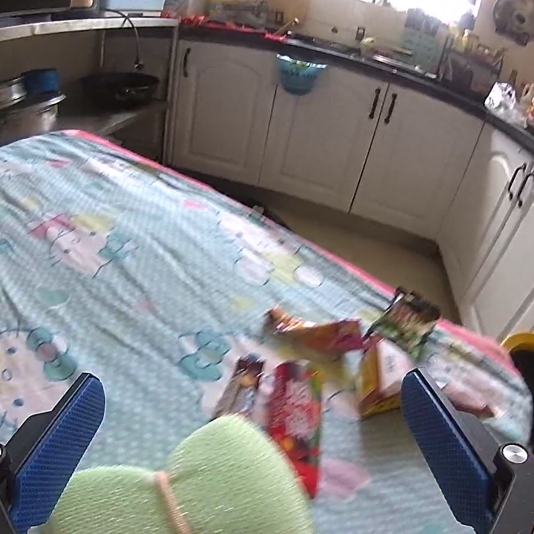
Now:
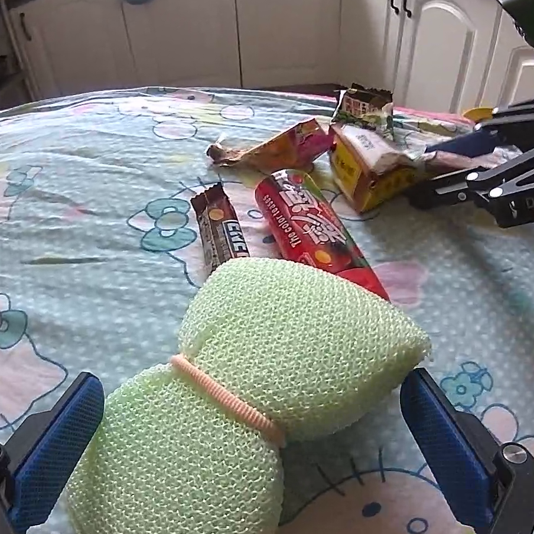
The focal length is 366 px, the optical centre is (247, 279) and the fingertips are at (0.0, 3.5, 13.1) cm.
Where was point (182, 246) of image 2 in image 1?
[207, 379]
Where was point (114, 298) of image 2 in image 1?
[142, 392]
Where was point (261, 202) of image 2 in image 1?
[276, 378]
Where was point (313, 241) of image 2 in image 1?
[286, 431]
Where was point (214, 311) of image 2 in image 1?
[196, 455]
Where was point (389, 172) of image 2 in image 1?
[393, 396]
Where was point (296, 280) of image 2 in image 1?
[255, 461]
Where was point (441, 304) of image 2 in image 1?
[364, 509]
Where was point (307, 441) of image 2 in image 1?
out of view
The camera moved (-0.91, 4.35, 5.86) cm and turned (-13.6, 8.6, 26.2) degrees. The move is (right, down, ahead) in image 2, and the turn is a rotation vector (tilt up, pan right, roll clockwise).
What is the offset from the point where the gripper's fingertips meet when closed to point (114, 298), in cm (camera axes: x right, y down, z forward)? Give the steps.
Same point in image 1: (142, 392)
Lens distortion: too large to triangulate
Depth ≈ 17.2 cm
Right of the camera ≈ -6.6 cm
Down from the camera ≈ 1.0 cm
Offset = (right, down, depth) - fingertips = (-6.6, 1.0, 17.2) - (0.0, 3.5, 13.1) = (-6.6, -2.5, 4.1) cm
Would the fingertips close on that exact spot? no
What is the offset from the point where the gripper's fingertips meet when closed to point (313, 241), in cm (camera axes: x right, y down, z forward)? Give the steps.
Same point in image 1: (286, 431)
Lens distortion: too large to triangulate
Depth ≈ 15.5 cm
Right of the camera = (x - centre x) · depth / focal length = (313 - 247) · 15.5 / 366 = 2.8 cm
Down from the camera = (y - centre y) · depth / focal length = (241 - 279) · 15.5 / 366 = -1.6 cm
Offset = (right, down, depth) - fingertips = (2.8, -1.6, 15.5) - (0.0, 3.5, 13.1) = (2.8, -5.1, 2.4) cm
Would the fingertips close on that exact spot? no
